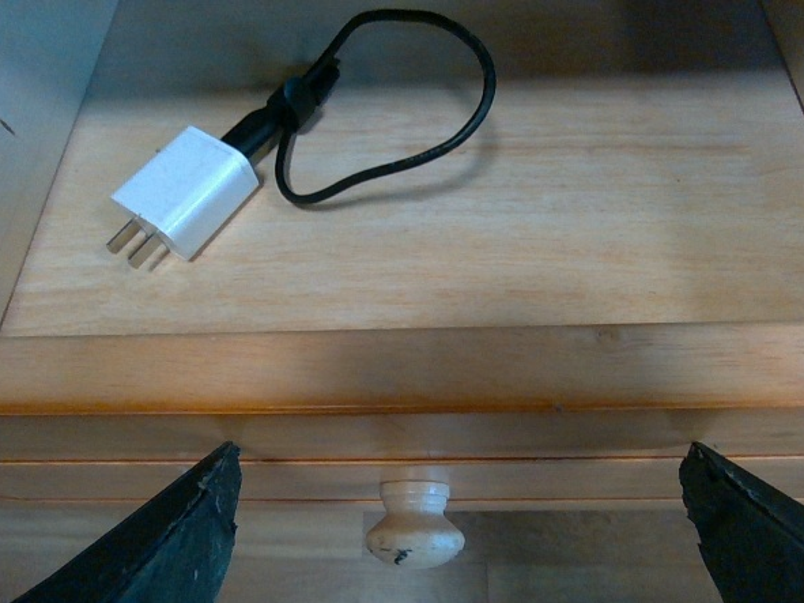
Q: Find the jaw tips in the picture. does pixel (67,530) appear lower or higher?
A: lower
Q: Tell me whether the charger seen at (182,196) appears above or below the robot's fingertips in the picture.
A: above
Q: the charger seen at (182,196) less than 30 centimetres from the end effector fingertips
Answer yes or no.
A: yes
